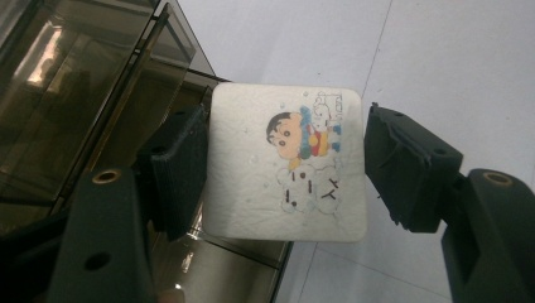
Give me the signed offset of the card from the camera along each of the axes x right, y forward, z up, in cm.
Answer: (0.5, 8.6, -1.2)
Using the camera axes x right, y forward, z up, what are the x, y, z coordinates of the tile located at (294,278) in cm?
Answer: (1.3, 13.5, -6.3)
